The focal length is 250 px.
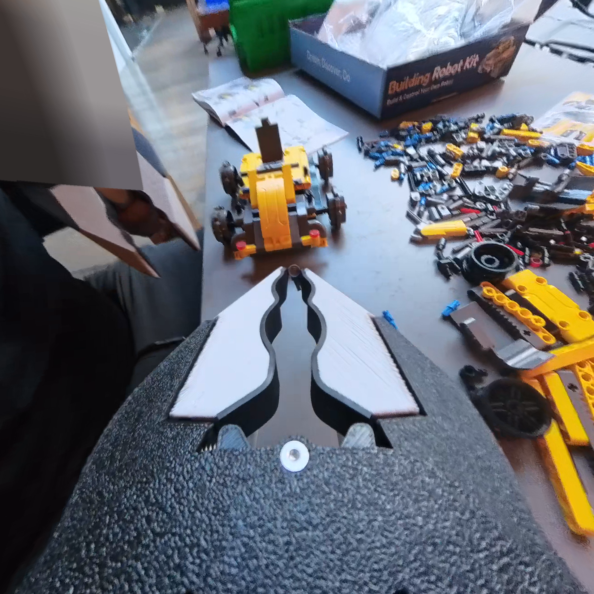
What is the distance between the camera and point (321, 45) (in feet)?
1.315

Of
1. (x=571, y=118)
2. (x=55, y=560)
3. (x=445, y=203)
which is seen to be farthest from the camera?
(x=571, y=118)

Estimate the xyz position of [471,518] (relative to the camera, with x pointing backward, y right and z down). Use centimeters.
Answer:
(-4.3, 3.0, 3.9)

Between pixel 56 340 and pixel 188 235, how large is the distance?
0.560 ft

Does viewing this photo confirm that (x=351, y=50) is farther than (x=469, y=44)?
Yes

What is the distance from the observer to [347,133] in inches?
14.06

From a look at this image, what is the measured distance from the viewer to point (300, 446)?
55 mm

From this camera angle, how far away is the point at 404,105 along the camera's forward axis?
0.348 m

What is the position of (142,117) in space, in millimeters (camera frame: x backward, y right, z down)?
(-2521, -1560, -1820)

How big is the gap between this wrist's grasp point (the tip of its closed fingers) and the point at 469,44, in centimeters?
41.6

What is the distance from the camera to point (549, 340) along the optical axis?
0.162 metres

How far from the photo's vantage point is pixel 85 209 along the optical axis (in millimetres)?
191

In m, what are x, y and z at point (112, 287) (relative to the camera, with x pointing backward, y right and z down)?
(-0.362, -0.268, -0.013)

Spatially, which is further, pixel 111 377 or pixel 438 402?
pixel 111 377

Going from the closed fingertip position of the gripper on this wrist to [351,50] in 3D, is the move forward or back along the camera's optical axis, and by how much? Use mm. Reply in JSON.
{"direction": "forward", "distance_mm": 269}

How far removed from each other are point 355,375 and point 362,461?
2.5 centimetres

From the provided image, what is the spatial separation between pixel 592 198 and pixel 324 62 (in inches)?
16.38

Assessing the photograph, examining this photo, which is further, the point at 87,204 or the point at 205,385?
the point at 87,204

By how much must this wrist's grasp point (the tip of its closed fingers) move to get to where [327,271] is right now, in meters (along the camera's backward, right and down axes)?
(-0.076, 0.028, -0.010)

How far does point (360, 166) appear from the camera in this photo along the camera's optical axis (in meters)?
0.311

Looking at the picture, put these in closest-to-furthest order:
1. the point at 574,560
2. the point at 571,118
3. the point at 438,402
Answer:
the point at 438,402, the point at 574,560, the point at 571,118

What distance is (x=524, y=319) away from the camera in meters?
0.168

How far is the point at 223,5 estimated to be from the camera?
628 millimetres

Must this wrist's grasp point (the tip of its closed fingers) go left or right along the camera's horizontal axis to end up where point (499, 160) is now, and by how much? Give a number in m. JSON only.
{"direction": "right", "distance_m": 0.218}

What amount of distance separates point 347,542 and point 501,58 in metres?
0.562

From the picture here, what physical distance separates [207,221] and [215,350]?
247 mm

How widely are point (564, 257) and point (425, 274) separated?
0.342 feet
